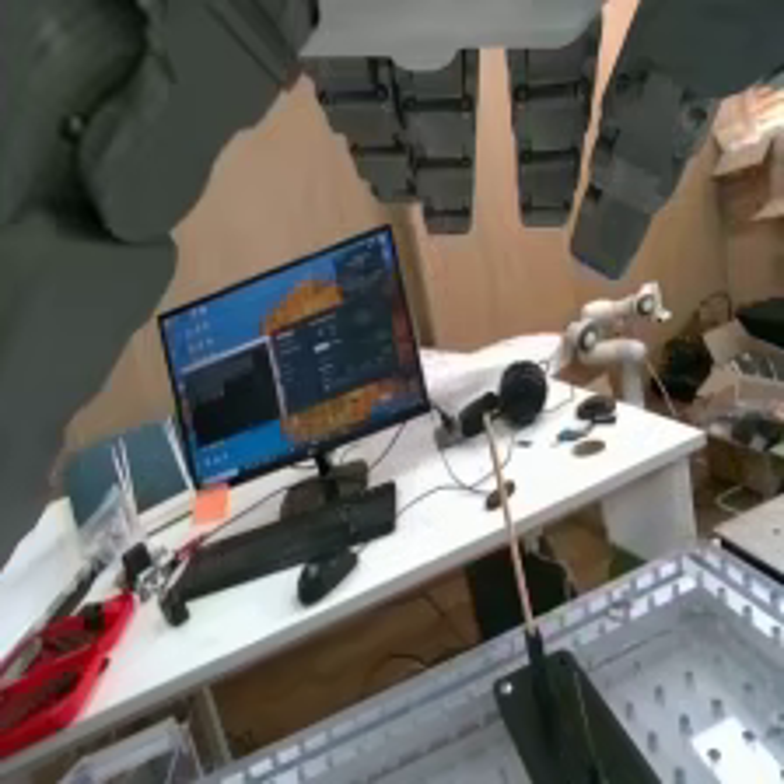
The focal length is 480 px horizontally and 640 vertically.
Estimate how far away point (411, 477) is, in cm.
102.4
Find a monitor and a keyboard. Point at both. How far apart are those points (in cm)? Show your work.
Monitor: pixel (313, 355), depth ≈ 106.2 cm
Keyboard: pixel (351, 519), depth ≈ 90.3 cm
Offset in the image plane ≈ 26.2 cm
Depth offset = 106.2 − 90.3 = 15.9 cm
Total distance = √(offset in the image plane² + depth offset²) = √(26.2² + 15.9²) = 30.6 cm
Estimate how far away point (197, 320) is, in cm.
106.3
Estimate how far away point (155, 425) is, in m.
2.42
